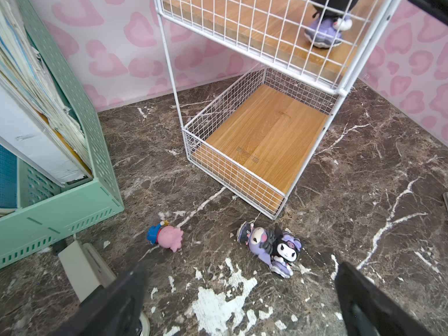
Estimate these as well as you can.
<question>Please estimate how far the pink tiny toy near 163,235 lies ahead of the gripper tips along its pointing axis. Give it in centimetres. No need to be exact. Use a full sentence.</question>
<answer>The approach-axis offset between the TCP and the pink tiny toy near 163,235 is 15 cm.</answer>
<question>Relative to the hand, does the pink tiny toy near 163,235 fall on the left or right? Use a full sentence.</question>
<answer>To reach the pink tiny toy near 163,235, the hand has to go left.</answer>
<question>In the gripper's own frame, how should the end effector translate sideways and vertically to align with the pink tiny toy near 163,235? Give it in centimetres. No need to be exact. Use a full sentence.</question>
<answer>To line the gripper up with the pink tiny toy near 163,235 in its own frame, it should move 11 cm to the left and 13 cm down.</answer>
